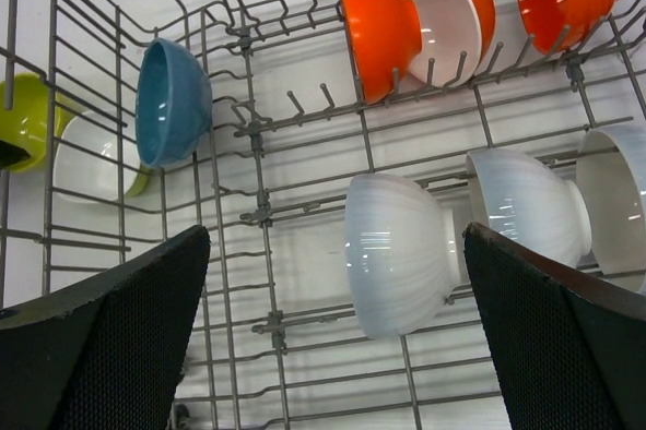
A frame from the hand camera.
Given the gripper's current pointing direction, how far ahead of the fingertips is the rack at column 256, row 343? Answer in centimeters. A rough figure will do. 5
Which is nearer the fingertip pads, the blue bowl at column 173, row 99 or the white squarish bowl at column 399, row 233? white squarish bowl
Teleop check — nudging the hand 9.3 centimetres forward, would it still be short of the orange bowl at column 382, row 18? yes
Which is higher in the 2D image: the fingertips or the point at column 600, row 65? the point at column 600, row 65
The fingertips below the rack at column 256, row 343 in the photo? no
